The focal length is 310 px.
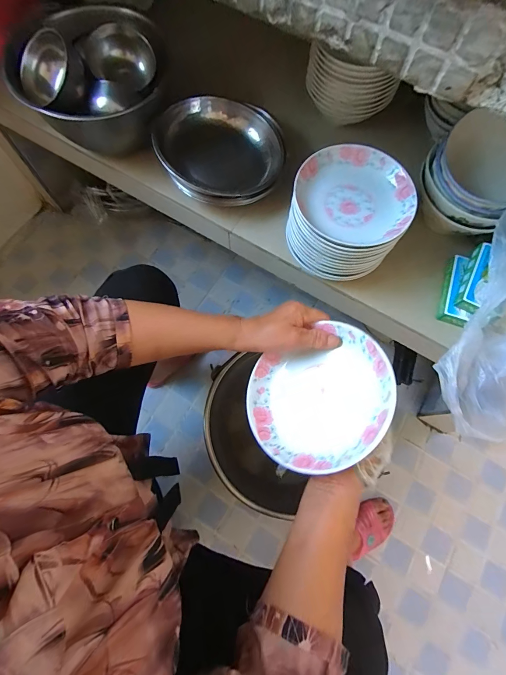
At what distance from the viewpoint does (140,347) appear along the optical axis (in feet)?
1.269

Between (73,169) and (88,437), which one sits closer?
(88,437)

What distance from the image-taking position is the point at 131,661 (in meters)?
0.225

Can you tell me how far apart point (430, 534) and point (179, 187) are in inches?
38.36

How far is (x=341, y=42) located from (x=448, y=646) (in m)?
1.113

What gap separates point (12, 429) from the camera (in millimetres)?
248

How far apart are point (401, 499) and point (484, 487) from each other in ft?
0.756

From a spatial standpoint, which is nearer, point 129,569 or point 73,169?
point 129,569

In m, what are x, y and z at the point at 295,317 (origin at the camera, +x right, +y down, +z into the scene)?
(0.051, -0.025, 0.379)

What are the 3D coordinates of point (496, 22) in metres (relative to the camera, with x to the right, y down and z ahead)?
(0.163, -0.211, 0.210)

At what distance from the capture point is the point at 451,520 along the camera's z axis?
2.552 feet

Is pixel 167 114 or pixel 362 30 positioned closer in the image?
pixel 362 30

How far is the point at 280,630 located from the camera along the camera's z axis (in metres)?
0.297

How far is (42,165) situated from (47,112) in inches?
23.90

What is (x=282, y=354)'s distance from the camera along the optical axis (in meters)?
0.410

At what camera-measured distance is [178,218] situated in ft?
2.126

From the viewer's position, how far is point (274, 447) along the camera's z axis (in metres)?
0.366

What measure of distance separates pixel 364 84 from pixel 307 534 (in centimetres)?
72.5

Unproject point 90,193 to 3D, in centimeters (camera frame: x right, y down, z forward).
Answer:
(-45.2, -40.0, 87.1)

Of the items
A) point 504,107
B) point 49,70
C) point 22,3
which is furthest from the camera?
point 22,3

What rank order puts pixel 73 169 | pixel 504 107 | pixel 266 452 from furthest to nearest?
1. pixel 73 169
2. pixel 266 452
3. pixel 504 107

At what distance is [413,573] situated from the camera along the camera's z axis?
2.482ft

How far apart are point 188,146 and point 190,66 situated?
0.134 meters
